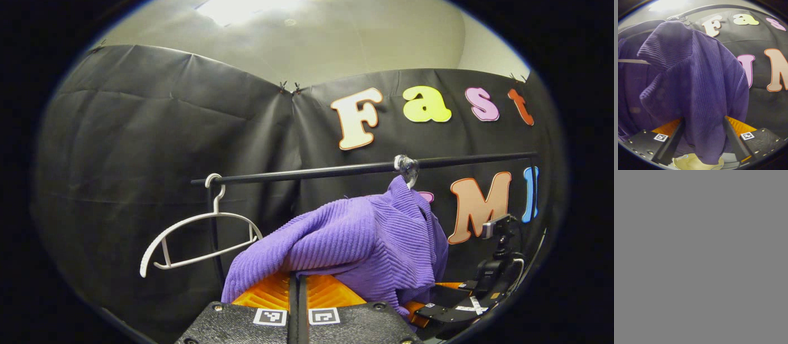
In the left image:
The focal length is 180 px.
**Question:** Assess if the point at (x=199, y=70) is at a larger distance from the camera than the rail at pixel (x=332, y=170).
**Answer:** Yep

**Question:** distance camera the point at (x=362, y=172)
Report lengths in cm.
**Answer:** Estimated at 27.2 cm.

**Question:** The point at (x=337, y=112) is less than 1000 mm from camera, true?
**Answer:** Yep

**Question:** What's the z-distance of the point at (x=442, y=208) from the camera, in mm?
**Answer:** Roughly 521 mm.

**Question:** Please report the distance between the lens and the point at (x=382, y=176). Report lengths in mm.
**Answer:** About 674 mm from the camera.

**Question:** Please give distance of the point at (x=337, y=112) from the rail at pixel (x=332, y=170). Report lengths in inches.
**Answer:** They're about 25.6 in apart.

